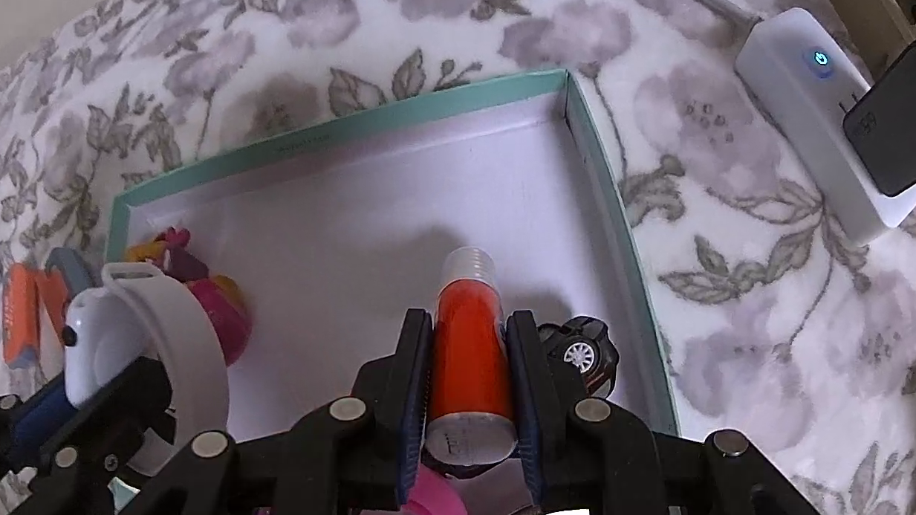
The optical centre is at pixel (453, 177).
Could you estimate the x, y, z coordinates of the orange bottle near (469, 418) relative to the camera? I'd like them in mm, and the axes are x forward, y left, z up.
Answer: [88, -1, -45]
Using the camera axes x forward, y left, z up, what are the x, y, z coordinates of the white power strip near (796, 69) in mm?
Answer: [161, -151, 60]
